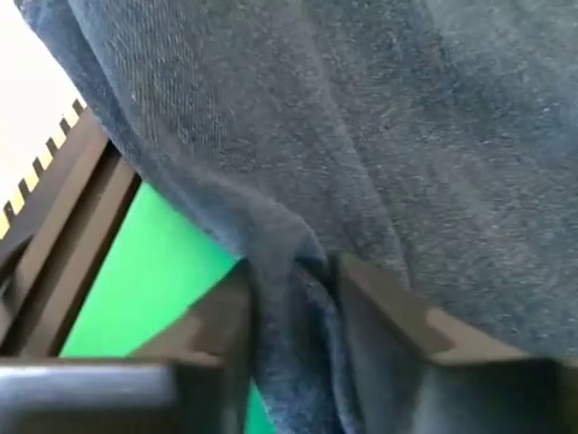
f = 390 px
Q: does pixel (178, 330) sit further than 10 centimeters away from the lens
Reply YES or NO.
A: NO.
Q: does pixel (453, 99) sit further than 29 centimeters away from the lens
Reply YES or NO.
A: NO.
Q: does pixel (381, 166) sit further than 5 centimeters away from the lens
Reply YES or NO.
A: YES.
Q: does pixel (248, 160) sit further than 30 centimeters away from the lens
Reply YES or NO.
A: NO.
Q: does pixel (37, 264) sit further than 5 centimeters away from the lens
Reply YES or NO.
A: YES.
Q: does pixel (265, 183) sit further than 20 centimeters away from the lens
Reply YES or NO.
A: NO.
